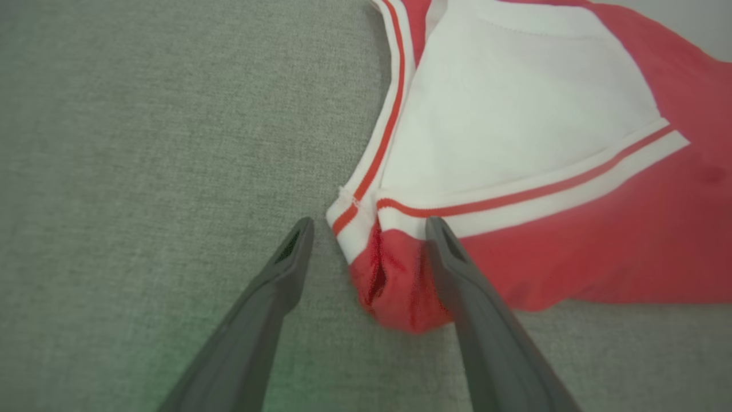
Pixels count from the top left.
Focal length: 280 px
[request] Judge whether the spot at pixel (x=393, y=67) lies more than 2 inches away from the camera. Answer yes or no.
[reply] yes
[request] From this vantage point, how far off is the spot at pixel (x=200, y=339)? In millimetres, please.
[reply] about 89 millimetres
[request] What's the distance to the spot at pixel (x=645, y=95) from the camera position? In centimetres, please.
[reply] about 16.9 centimetres
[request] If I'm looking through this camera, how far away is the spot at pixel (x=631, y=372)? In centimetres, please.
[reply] about 11.1 centimetres
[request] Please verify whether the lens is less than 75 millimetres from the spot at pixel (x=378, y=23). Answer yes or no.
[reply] no
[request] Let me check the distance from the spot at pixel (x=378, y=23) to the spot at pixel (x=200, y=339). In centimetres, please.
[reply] about 18.2 centimetres
